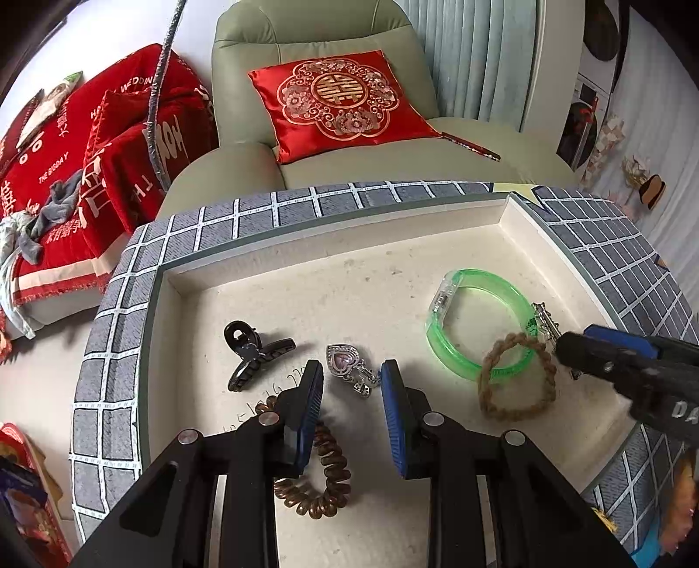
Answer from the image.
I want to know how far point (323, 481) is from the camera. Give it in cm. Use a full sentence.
From the lens, point (323, 481) is about 10.6 centimeters away.
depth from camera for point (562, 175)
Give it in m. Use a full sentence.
In this image, the depth of point (562, 175) is roughly 0.460 meters.
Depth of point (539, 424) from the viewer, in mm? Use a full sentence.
The z-distance from the camera to point (539, 424) is 115 millimeters.
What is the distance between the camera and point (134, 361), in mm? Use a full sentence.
From where the picture was taken, point (134, 361) is about 145 millimeters away.
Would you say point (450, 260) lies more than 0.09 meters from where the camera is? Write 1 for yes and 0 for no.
1
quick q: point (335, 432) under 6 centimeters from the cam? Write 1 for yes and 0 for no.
0
